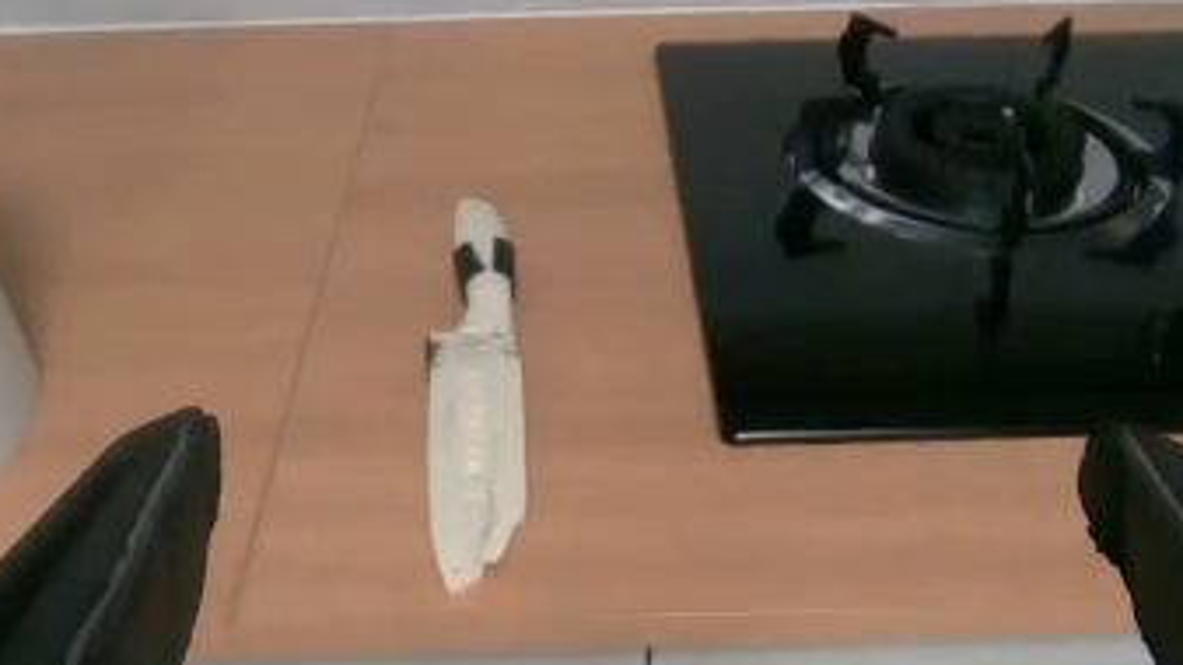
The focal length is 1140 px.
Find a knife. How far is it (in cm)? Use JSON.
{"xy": [477, 407], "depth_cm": 47.6}
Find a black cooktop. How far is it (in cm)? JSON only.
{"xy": [1160, 316], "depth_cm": 52.8}
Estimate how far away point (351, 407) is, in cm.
50.5
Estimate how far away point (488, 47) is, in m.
0.717
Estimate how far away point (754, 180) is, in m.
0.608
